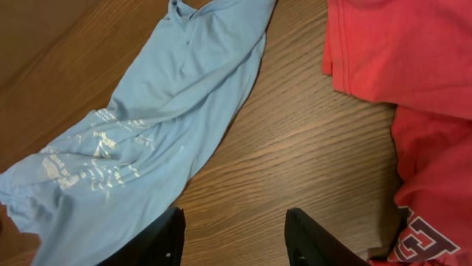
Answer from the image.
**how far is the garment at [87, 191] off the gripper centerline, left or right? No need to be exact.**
Close to 0.27 m to the left.

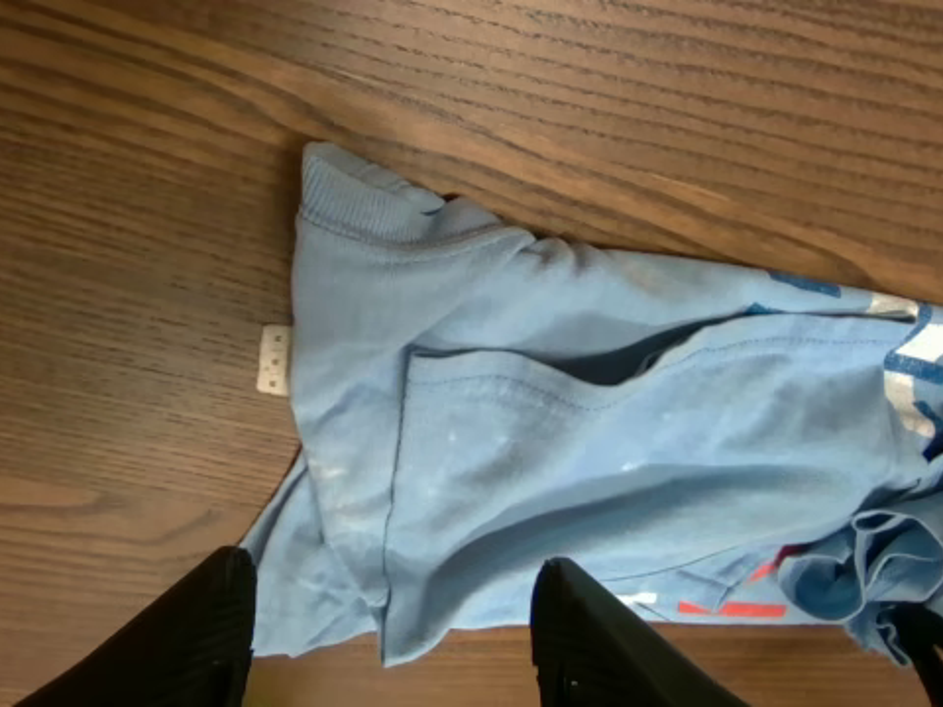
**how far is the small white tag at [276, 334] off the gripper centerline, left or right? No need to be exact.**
Close to 0.04 m to the left.

